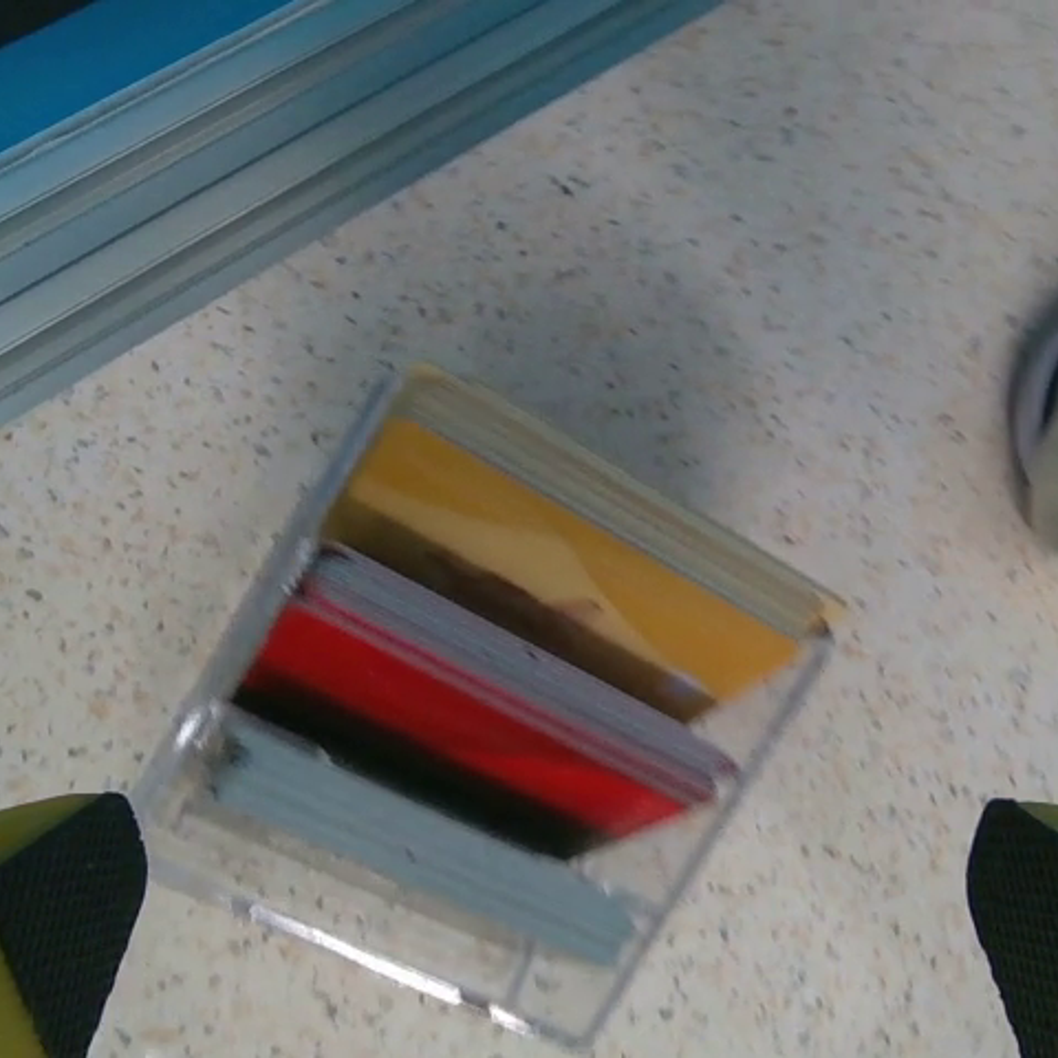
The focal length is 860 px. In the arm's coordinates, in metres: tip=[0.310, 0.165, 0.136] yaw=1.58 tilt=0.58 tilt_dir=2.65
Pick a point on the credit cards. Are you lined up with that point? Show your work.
Credit cards: at (499, 706)
Spot straight below the gripper: (447, 728)
Error right in the picture ≈ 0.008 m
Error up in the picture ≈ 0.005 m
Picture right, in the arm's axes = (cos(yaw), sin(yaw)) = (cos(1.58), sin(1.58)) = (-0.009, 1.000)
Picture up, in the arm's axes = (-sin(yaw), cos(yaw)) = (-1.000, -0.009)
Move = error right × picture right + error up × picture up = 0.008 × (-0.009, 1.000) + 0.005 × (-1.000, -0.009) = (-0.005, 0.008) m
Target = tip + move = (0.310, 0.165) + (-0.005, 0.008) = (0.305, 0.173) m
Distance to move = √((-0.005)² + 0.008²) = 0.009 m
Lined up (within 0.02 m)? 0.009 < 0.02, so yes
